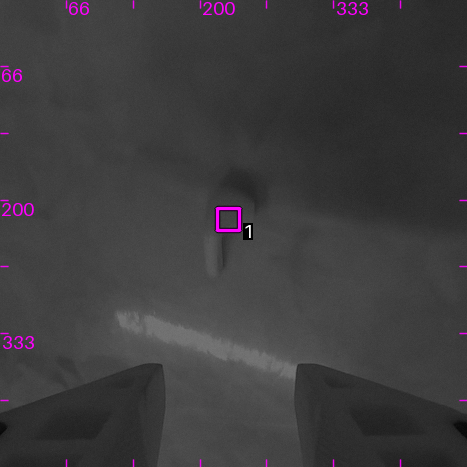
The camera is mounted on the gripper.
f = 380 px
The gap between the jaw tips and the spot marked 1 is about 5.9 centimetres.
